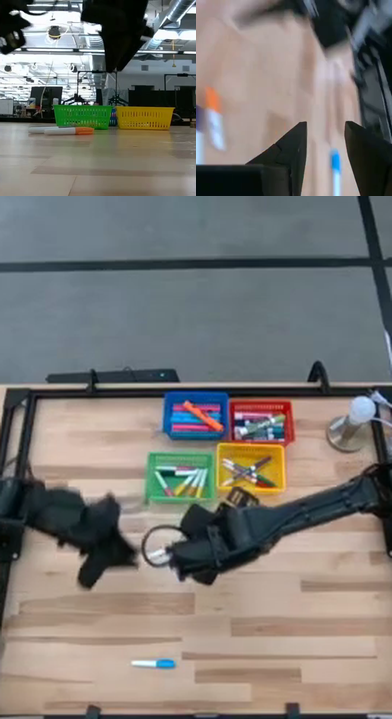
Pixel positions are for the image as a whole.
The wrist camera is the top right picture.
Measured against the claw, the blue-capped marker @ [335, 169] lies right.
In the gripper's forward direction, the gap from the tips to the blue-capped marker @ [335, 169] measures 16 centimeters.
